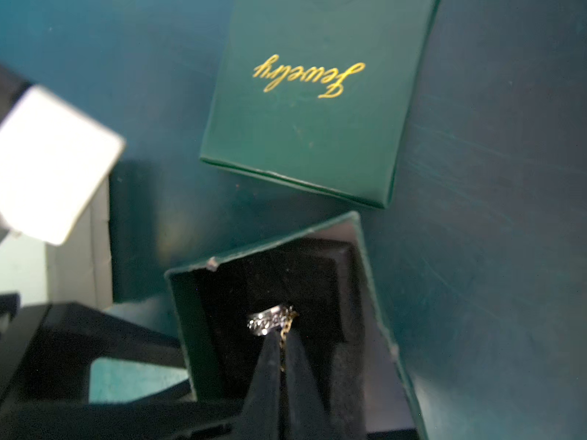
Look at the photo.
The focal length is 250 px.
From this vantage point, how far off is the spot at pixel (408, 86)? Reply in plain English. Somewhere near 9.4 centimeters.
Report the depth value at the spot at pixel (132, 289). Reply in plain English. 14.1 centimeters, roughly.
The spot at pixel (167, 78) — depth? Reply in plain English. 13.7 centimeters, roughly.
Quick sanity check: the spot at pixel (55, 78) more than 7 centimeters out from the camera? yep
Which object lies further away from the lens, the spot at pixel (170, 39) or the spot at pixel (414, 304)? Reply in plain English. It's the spot at pixel (170, 39).
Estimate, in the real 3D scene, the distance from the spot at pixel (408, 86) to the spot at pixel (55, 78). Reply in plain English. Approximately 21.8 centimeters.
